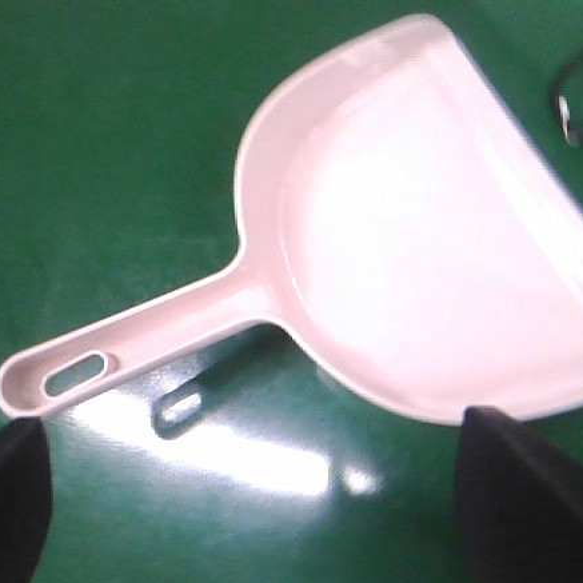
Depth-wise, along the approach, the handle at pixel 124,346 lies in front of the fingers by 16.7 cm.
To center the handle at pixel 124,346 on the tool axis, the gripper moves 5.4 cm left and 6.0 cm down.
